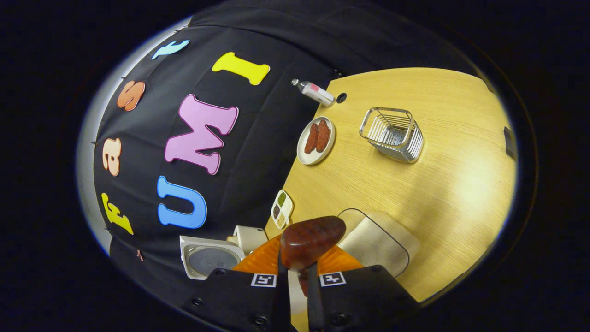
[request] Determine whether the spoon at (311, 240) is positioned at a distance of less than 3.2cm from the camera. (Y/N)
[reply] N
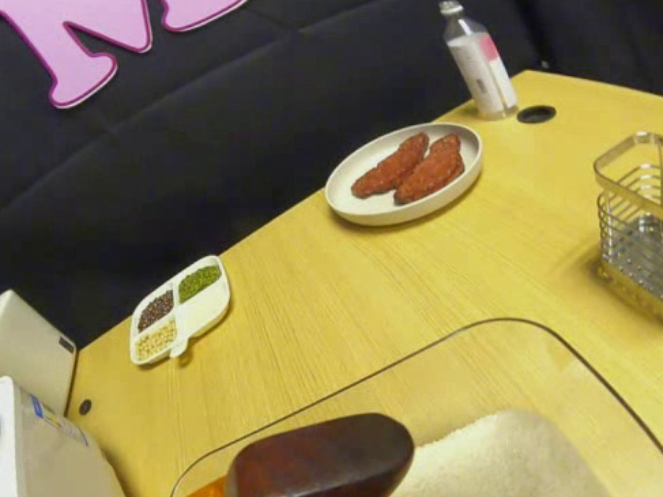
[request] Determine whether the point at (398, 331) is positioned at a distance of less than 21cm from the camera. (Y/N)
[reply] N
